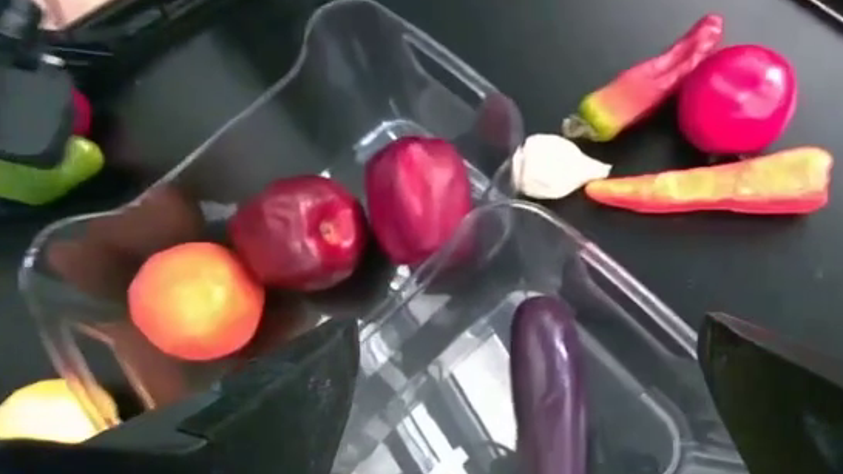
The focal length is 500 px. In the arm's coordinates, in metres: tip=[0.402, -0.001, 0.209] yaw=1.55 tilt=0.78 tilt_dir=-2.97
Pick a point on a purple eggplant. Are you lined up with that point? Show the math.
Purple eggplant: pixel (551, 396)
Spot straight below the gripper: (574, 414)
Offset right in the picture ≈ -0.011 m
Offset up in the picture ≈ 0.009 m
Picture right, in the arm's axes = (cos(yaw), sin(yaw)) = (cos(1.55), sin(1.55)) = (0.021, 1.000)
Picture up, in the arm's axes = (-sin(yaw), cos(yaw)) = (-1.000, 0.021)
Move = offset right · picture right + offset up · picture up = -0.011 · (0.021, 1.000) + 0.009 · (-1.000, 0.021) = (-0.009, -0.011) m
Goal = tip + move = (0.402, -0.001) + (-0.009, -0.011) = (0.393, -0.012) m
Length of the move = √((-0.009)² + (-0.011)²) = 0.014 m
Lined up (within 0.02 m)? 0.014 < 0.02, so yes
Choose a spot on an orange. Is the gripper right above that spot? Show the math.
Orange: pixel (195, 298)
Spot straight below the gripper: (574, 414)
Offset right in the picture ≈ -0.218 m
Offset up in the picture ≈ 0.063 m
Picture right, in the arm's axes = (cos(yaw), sin(yaw)) = (cos(1.55), sin(1.55)) = (0.021, 1.000)
Picture up, in the arm's axes = (-sin(yaw), cos(yaw)) = (-1.000, 0.021)
Move = offset right · picture right + offset up · picture up = -0.218 · (0.021, 1.000) + 0.063 · (-1.000, 0.021) = (-0.068, -0.217) m
Goal = tip + move = (0.402, -0.001) + (-0.068, -0.217) = (0.334, -0.218) m
Length of the move = √((-0.068)² + (-0.217)²) = 0.227 m
Lined up (within 0.02 m)? 0.227 ≥ 0.02, so no
